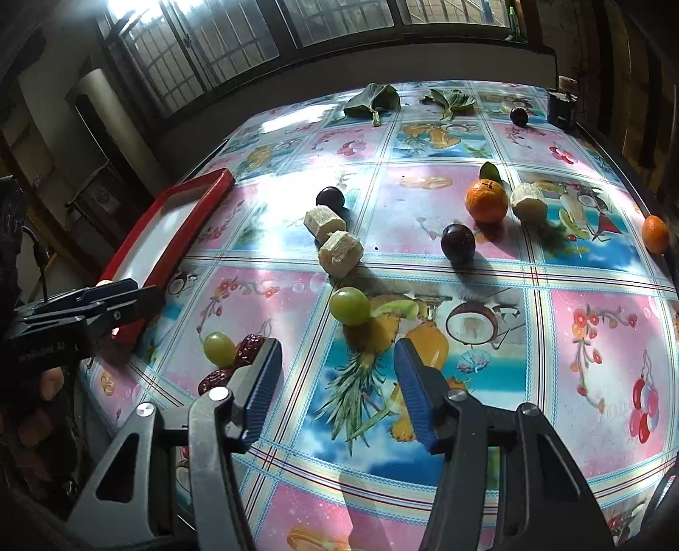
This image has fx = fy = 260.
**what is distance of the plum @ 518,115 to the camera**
Roughly 263 millimetres.

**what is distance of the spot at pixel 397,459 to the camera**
Roughly 110 millimetres.

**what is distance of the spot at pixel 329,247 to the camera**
Roughly 184 millimetres.

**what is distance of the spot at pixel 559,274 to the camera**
Roughly 138 millimetres.

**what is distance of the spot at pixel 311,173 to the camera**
Roughly 312 millimetres.

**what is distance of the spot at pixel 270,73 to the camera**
Roughly 1069 millimetres.

